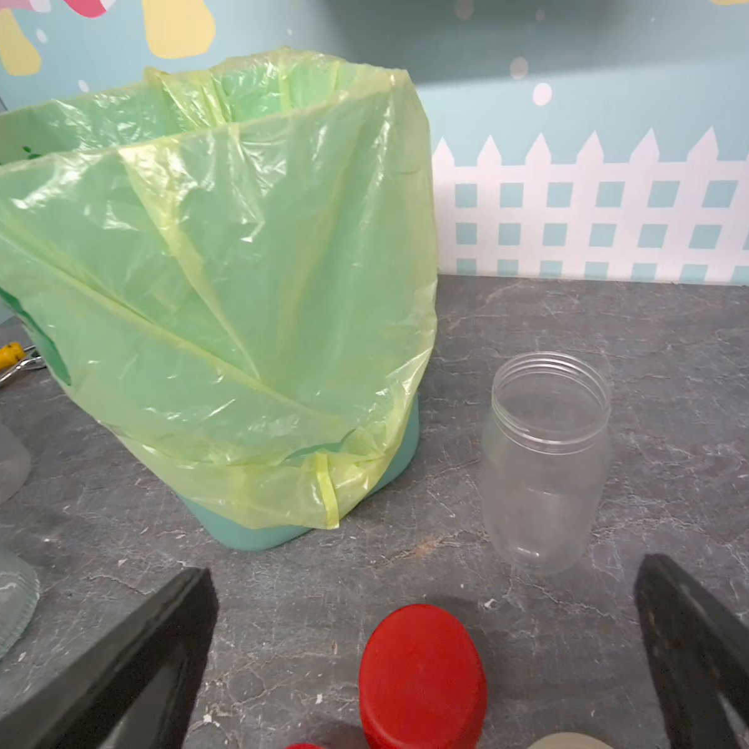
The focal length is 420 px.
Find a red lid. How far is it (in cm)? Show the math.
Position in the image: (420, 675)
Edge pixels: (359, 676), (485, 676)
Span in the image = 485 - 359 = 126 px
Actual span: about 6.7 cm
Distance = focal length * actual span / span in the image = 420 * 6.7 / 126 = 22.3 cm
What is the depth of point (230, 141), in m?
0.158
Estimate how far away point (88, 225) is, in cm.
15.0
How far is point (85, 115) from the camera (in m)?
0.300
